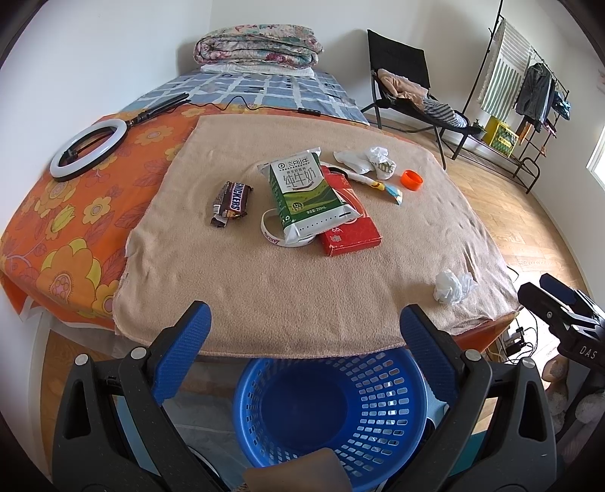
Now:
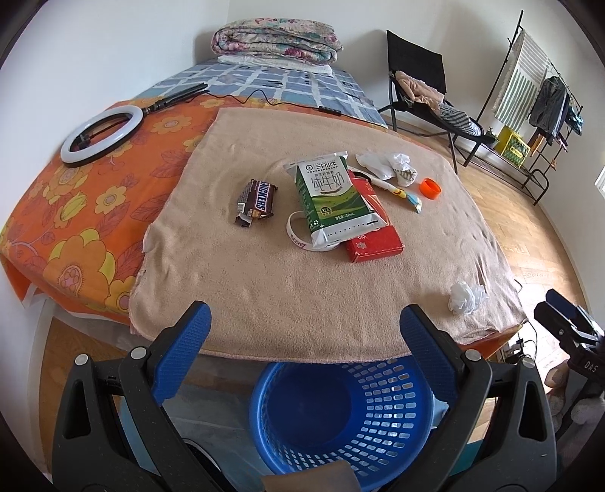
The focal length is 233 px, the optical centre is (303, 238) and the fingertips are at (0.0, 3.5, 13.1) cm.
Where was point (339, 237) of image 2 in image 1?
[311, 231]
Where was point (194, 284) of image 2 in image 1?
[173, 285]
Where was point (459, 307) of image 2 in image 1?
[444, 296]
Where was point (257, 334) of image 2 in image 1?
[232, 331]
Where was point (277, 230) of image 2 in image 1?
[252, 228]
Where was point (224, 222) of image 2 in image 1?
[201, 224]
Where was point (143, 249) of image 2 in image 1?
[126, 254]
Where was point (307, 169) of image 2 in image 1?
[279, 167]
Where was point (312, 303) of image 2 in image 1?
[287, 298]
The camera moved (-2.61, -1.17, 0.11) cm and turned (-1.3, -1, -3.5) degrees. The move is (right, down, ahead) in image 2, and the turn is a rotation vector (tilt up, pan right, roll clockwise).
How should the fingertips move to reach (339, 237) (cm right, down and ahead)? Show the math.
In image 1: (311, 231)
Lens distortion: small
With the camera's turn undone = (311, 231) rotated by (1.3, 1, 3.5) degrees = (316, 226)
Parallax in x = 316 - 339 = -23 px
Pixels from centre = 316 - 303 = 13 px
Depth = (focal length * move right - pixels from centre * move ahead) / parallax = (233 * (-2.61) - 13 * 0.11) / (-23) = (-608.13 - 1.43) / (-23) = -609.56 / (-23) = 26.5 cm
Right of the camera = (x - centre x) * depth / focal length = (339 - 303) * 26.5 / 233 = 4.1 cm
Down from the camera = (y - centre y) * depth / focal length = (237 - 238) * 26.5 / 233 = -0.1 cm
From the fingertips = (right, down, depth) - fingertips = (4.1, -0.1, 26.5) - (0.0, 3.5, 13.1) = (4.1, -3.6, 13.4) cm
Between the fingers? no
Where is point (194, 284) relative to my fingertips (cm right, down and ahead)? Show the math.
In image 1: (173, 285)
Lens distortion: too large to triangulate
Estimated depth ≈ 22.6 cm
Right of the camera ≈ -11.6 cm
Down from the camera ≈ 4.9 cm
From the fingertips = (right, down, depth) - fingertips = (-11.6, 4.9, 22.6) - (0.0, 3.5, 13.1) = (-11.6, 1.4, 9.5) cm
Between the fingers? no
